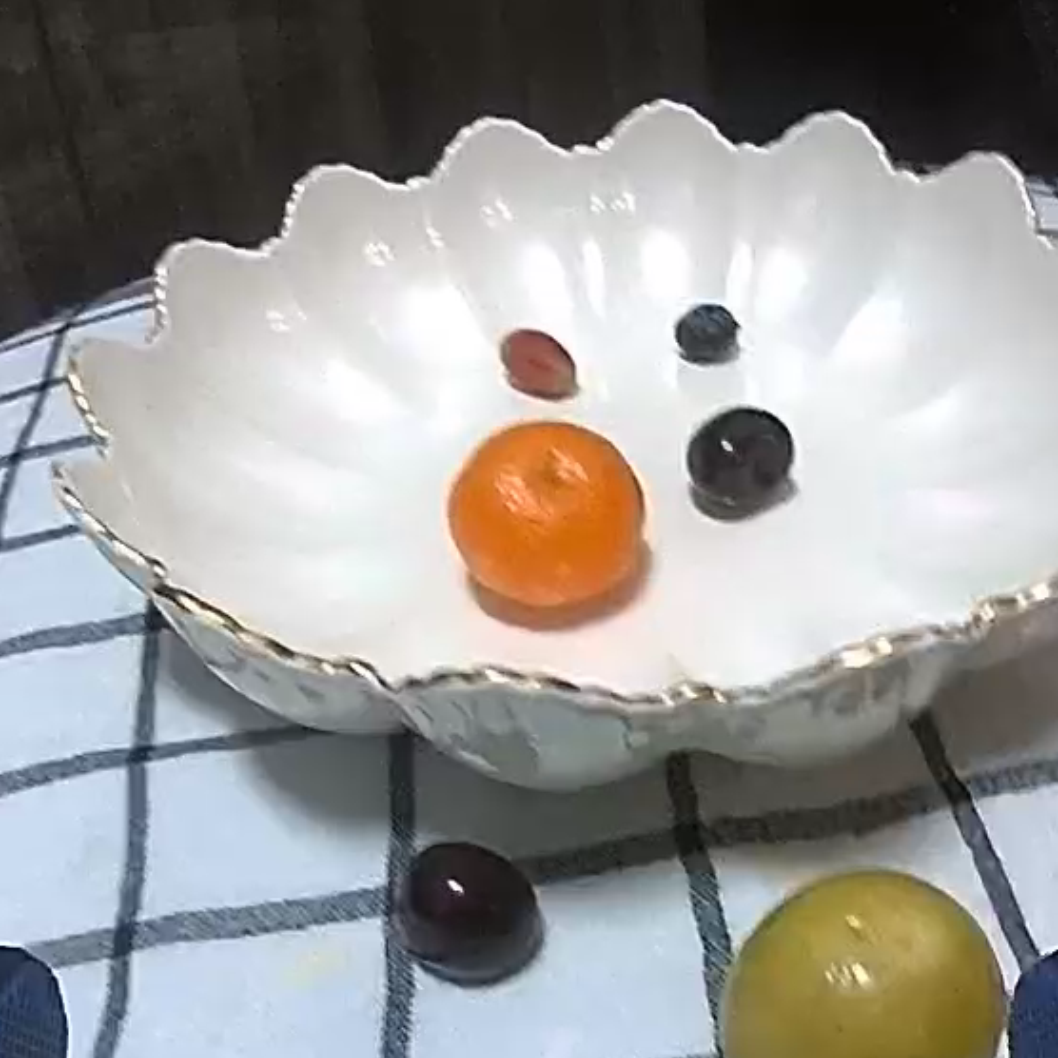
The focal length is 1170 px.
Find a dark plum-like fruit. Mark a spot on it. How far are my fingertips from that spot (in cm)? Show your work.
Where the fingertips would meet: pixel (533, 932), depth ≈ 13.1 cm
Dark plum-like fruit: pixel (472, 906), depth ≈ 21.3 cm
Forward = object depth - fingertip depth = 21.3 - 13.1 = 8.2 cm
Right of the fingertips ≈ -1.1 cm
Down from the fingertips ≈ 1.7 cm
Distance = √(forward² + right² + down²) = √(8.2² + (-1.1)² + 1.7²) = 8.4 cm
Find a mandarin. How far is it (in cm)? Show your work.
Pixel: (548, 516)
Edge pixels: (456, 551), (643, 495)
Size in the image = √((643 - 456)² + (551 - 495)²) = 195 px
Actual size ≈ 4.7 cm
Distance = focal length · actual size / size in the image = 1170 · 4.7 / 195 = 28.2 cm
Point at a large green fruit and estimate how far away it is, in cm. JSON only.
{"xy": [859, 1011], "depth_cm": 16.4}
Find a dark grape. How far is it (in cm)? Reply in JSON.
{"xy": [737, 459], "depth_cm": 29.7}
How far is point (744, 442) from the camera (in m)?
0.297
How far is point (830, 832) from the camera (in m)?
0.237
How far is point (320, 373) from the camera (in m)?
0.357
